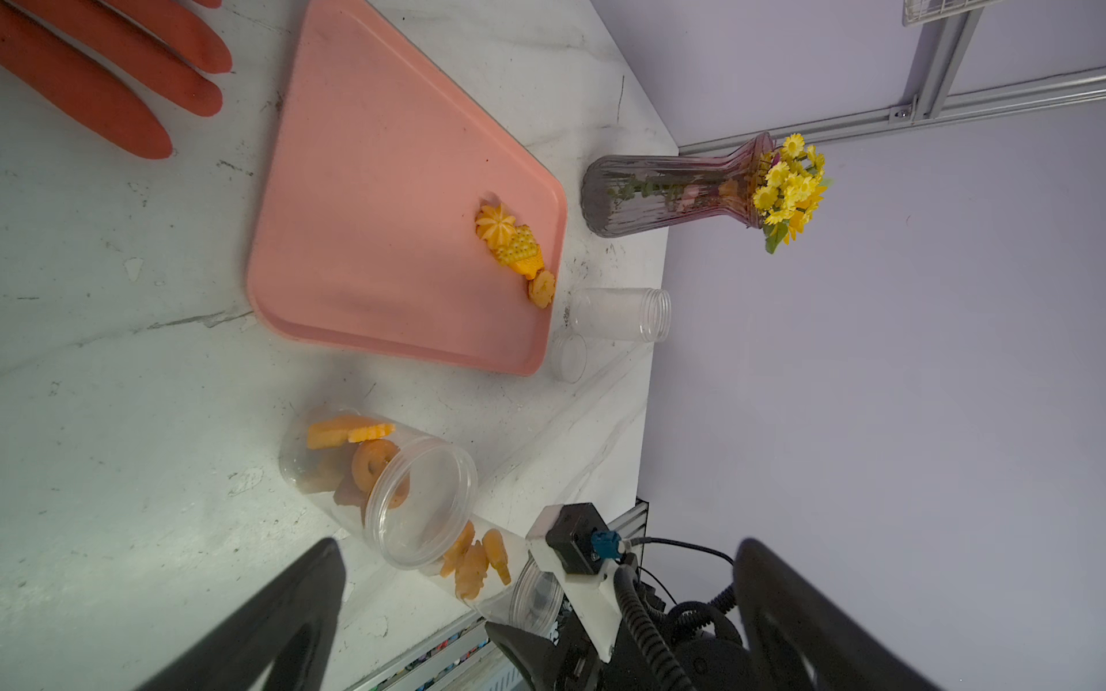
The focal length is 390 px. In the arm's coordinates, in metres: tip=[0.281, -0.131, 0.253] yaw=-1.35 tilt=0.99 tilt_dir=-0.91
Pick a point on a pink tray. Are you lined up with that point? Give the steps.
Pink tray: pixel (374, 269)
Where the gripper would land if lowered vertically: (227, 405)
Error right in the picture ≈ 0.095 m
Error up in the picture ≈ 0.081 m
Picture right, in the arm's axes = (cos(yaw), sin(yaw)) = (cos(-1.35), sin(-1.35)) = (0.219, -0.976)
Picture up, in the arm's axes = (-sin(yaw), cos(yaw)) = (0.976, 0.219)
Move = error right × picture right + error up × picture up = 0.095 × (0.219, -0.976) + 0.081 × (0.976, 0.219) = (0.100, -0.075) m
Target = tip + move = (0.281, -0.131) + (0.100, -0.075) = (0.381, -0.206) m
Length of the move = √(0.100² + (-0.075)²) = 0.125 m
Lined up (within 0.02 m)? 0.125 ≥ 0.02, so no
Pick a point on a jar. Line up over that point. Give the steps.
Jar: pixel (393, 485)
Where the gripper would land if lowered vertically: (227, 405)
Error right in the picture ≈ 0.035 m
Error up in the picture ≈ -0.027 m
Picture right, in the arm's axes = (cos(yaw), sin(yaw)) = (cos(-1.35), sin(-1.35)) = (0.219, -0.976)
Picture up, in the arm's axes = (-sin(yaw), cos(yaw)) = (0.976, 0.219)
Move = error right × picture right + error up × picture up = 0.035 × (0.219, -0.976) + (-0.027) × (0.976, 0.219) = (-0.019, -0.040) m
Target = tip + move = (0.281, -0.131) + (-0.019, -0.040) = (0.262, -0.171) m
Length of the move = √((-0.019)² + (-0.040)²) = 0.044 m
Already lined up (within 0.02 m)? 0.044 ≥ 0.02, so no
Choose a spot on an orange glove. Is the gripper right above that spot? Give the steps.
Orange glove: pixel (113, 104)
Where the gripper would land if lowered vertically: (227, 405)
Error right in the picture ≈ -0.038 m
Error up in the picture ≈ 0.144 m
Picture right, in the arm's axes = (cos(yaw), sin(yaw)) = (cos(-1.35), sin(-1.35)) = (0.219, -0.976)
Picture up, in the arm's axes = (-sin(yaw), cos(yaw)) = (0.976, 0.219)
Move = error right × picture right + error up × picture up = -0.038 × (0.219, -0.976) + 0.144 × (0.976, 0.219) = (0.132, 0.069) m
Target = tip + move = (0.281, -0.131) + (0.132, 0.069) = (0.413, -0.062) m
Length of the move = √(0.132² + 0.069²) = 0.149 m
Lined up (within 0.02 m)? 0.149 ≥ 0.02, so no
